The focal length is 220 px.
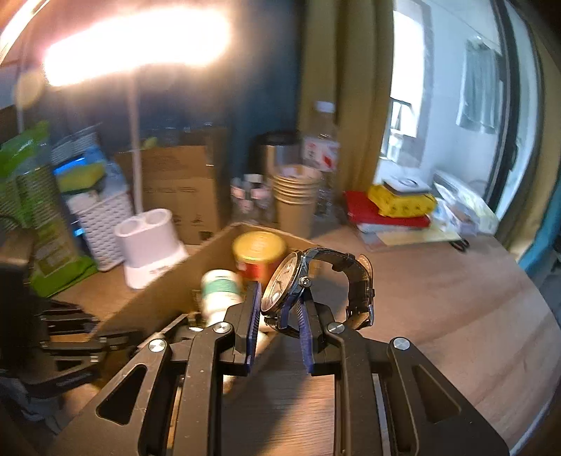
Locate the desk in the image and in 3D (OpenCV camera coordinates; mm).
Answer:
(456,298), at (278, 108, 238)

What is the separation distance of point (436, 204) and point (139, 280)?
546 mm

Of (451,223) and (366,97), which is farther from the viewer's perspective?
(451,223)

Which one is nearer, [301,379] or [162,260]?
[301,379]

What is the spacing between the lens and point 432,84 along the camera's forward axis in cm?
135.3

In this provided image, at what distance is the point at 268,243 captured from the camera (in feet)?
0.819

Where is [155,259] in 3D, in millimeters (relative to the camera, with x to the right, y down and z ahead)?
(-186, 45, 290)

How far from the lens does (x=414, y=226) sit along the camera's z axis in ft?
1.214

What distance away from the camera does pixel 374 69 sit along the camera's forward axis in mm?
289

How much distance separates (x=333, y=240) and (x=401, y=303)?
165 millimetres

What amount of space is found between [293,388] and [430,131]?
8.080ft

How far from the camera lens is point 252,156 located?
37.6 centimetres

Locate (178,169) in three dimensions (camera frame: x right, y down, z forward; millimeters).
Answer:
(-138, -84, 271)

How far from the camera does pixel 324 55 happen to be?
277 millimetres

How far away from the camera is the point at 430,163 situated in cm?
184.1

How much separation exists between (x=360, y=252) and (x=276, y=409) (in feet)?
0.890

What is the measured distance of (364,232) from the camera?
0.383 metres

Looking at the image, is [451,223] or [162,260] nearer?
[162,260]
